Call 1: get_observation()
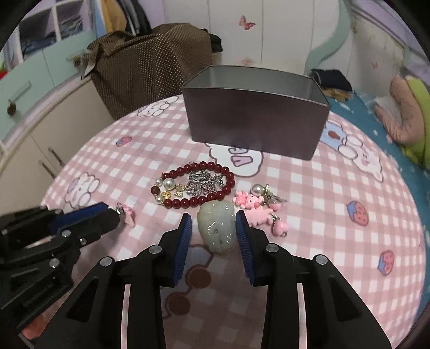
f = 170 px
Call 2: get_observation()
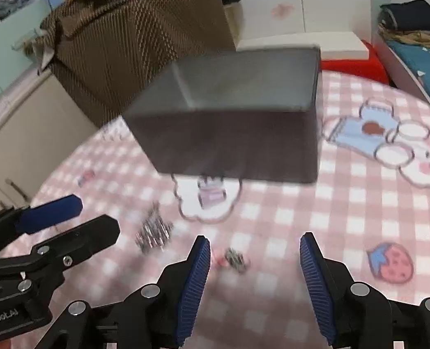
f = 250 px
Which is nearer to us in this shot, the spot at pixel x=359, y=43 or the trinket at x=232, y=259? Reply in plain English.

Of the spot at pixel x=359, y=43 and the trinket at x=232, y=259, the lower depth value goes to the trinket at x=232, y=259.

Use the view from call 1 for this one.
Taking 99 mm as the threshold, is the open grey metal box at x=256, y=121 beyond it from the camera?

Yep

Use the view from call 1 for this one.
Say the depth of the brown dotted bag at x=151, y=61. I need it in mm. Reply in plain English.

The brown dotted bag at x=151, y=61 is at a depth of 526 mm.

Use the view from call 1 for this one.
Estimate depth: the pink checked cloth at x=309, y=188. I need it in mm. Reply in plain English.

The pink checked cloth at x=309, y=188 sits 140 mm from the camera.

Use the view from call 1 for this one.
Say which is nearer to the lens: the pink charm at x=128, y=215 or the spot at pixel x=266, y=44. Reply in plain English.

For the pink charm at x=128, y=215 versus the spot at pixel x=266, y=44, closer to the camera is the pink charm at x=128, y=215.

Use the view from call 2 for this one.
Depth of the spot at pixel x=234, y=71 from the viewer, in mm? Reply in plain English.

From where the picture was taken, the spot at pixel x=234, y=71 is about 227 mm away.

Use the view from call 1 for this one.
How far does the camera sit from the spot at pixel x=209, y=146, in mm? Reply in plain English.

In camera coordinates, the spot at pixel x=209, y=146 has a depth of 186 mm.

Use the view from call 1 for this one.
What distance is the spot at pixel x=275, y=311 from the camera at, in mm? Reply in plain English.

The image puts the spot at pixel x=275, y=311 at a depth of 41 mm.

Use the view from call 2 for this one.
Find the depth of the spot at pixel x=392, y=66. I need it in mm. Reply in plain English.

The depth of the spot at pixel x=392, y=66 is 881 mm.

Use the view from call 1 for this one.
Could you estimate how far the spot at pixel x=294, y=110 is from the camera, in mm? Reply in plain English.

The distance between the camera and the spot at pixel x=294, y=110 comes out to 125 mm.

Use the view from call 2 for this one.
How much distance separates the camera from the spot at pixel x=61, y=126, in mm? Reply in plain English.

The spot at pixel x=61, y=126 appears at a camera distance of 810 mm.

